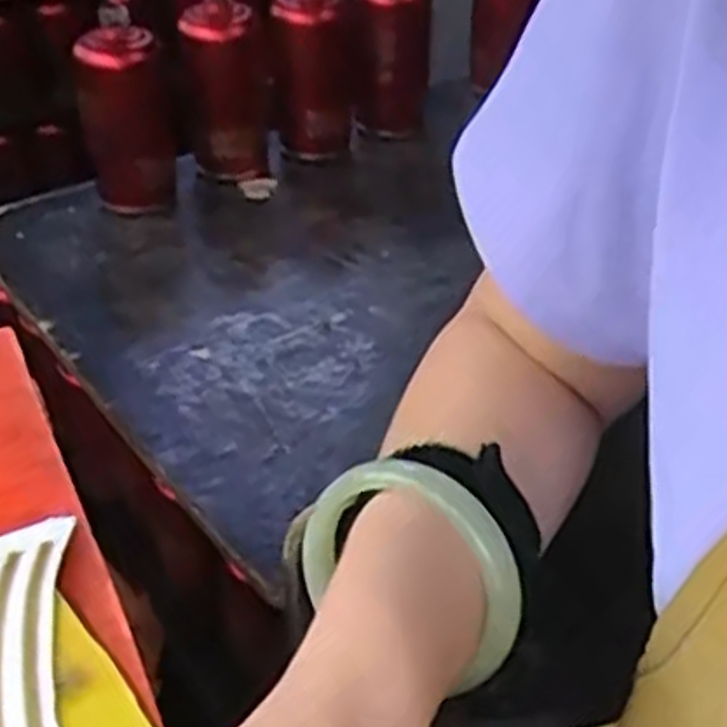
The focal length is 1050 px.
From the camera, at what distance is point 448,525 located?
1.012ft

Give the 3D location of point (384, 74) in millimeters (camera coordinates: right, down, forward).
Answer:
(24, -331, 1213)

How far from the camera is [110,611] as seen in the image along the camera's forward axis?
0.41 metres

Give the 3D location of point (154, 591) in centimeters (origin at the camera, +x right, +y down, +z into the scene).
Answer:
(-15.3, 16.7, 76.0)

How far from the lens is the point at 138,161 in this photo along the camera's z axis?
108.4 cm

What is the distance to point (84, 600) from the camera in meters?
0.41

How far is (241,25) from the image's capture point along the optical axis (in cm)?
109.6

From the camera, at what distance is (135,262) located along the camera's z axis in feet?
3.24

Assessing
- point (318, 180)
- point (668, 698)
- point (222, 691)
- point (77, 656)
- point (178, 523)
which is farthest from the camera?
point (318, 180)

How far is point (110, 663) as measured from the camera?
385mm

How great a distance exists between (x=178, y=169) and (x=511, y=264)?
872mm

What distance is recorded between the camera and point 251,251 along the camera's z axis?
1.03 meters

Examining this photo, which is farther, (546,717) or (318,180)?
(318,180)

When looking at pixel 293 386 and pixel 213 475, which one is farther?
pixel 293 386

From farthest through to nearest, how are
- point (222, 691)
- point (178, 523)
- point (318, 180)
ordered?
point (318, 180), point (178, 523), point (222, 691)

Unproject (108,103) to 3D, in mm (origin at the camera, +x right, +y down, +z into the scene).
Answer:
(-269, -275, 1125)

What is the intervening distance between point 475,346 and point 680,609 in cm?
16.3

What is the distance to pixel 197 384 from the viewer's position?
84.3cm

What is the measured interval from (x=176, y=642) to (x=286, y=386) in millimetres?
217

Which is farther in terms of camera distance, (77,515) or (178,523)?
(178,523)

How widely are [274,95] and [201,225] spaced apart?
187 millimetres

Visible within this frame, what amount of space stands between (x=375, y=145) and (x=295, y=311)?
1.417 feet

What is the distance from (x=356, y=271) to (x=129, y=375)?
0.827 feet
